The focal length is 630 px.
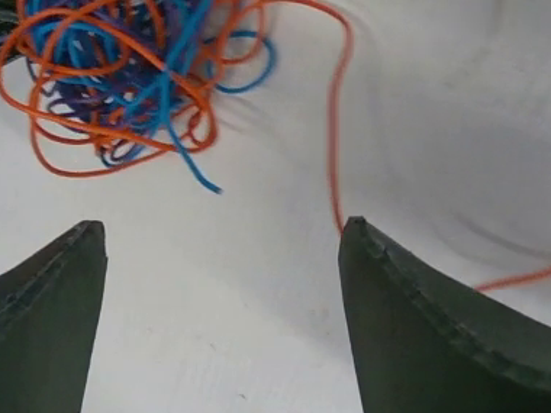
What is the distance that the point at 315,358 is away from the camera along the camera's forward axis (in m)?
0.224

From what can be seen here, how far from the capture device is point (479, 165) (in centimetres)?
18.4

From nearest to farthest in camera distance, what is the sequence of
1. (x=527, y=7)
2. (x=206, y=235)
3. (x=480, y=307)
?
(x=480, y=307) → (x=527, y=7) → (x=206, y=235)

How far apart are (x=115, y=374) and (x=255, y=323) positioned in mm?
85

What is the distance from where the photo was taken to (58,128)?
0.269 meters

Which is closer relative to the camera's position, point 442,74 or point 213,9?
point 442,74

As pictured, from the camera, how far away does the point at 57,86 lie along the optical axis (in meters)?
0.198

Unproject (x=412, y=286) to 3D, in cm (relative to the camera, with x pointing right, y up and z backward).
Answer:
(2.2, -1.3, -10.3)

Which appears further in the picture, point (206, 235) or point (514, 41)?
point (206, 235)

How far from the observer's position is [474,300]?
0.322 ft

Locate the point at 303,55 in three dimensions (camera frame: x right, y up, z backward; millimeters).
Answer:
(9, 50, -206)

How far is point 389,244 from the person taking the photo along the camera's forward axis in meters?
0.128

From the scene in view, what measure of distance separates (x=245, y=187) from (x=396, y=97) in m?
0.064

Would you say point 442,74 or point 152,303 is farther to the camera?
point 152,303

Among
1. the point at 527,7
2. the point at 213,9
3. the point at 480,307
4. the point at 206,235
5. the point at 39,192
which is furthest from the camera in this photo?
the point at 39,192

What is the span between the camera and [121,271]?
0.268m

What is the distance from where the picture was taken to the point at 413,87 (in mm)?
189

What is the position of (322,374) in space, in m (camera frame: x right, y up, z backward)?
(0.016, -0.058, -0.224)

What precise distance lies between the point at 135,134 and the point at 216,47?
0.143 feet

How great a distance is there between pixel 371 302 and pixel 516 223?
0.079 m

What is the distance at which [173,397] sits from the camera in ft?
0.865

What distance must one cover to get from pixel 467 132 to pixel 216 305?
11.5 centimetres

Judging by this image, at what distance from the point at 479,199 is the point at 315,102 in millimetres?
60
